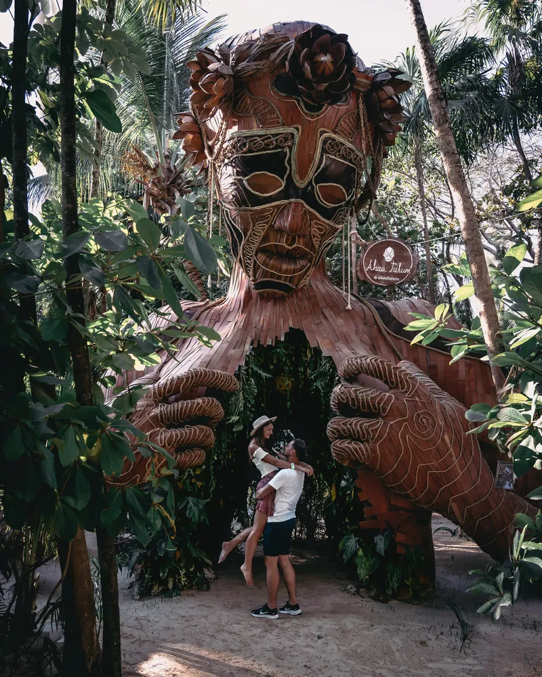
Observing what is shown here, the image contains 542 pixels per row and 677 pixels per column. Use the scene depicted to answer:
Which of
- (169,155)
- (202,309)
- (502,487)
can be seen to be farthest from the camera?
(169,155)

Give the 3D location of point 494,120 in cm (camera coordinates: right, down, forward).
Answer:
(380, -372, 1114)

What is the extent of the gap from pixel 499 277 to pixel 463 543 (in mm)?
5109

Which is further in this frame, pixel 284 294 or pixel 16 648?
pixel 284 294

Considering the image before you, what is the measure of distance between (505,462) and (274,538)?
5.45 feet

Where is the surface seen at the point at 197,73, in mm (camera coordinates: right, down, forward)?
(-538, -1942, 4789)

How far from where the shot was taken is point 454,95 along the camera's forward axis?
11.0 meters

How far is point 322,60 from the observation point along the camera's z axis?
4.35 metres

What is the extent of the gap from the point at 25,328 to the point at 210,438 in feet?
6.93

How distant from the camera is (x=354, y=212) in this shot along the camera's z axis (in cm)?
526

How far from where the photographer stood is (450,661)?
3635mm

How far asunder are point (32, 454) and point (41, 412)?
25cm

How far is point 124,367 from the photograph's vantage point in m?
2.68

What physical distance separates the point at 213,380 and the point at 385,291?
246 inches

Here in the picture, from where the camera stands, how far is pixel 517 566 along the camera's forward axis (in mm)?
3387

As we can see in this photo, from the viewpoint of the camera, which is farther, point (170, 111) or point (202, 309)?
point (170, 111)

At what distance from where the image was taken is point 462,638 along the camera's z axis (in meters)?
3.86

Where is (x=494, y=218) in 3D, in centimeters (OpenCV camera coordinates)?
(400, -215, 1170)

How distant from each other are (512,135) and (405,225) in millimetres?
2378

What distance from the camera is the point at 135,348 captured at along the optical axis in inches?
102

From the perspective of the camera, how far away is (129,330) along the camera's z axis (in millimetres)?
2934

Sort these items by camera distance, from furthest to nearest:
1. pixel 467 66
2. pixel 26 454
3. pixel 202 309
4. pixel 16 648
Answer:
pixel 467 66
pixel 202 309
pixel 16 648
pixel 26 454

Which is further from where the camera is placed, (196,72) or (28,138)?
(196,72)
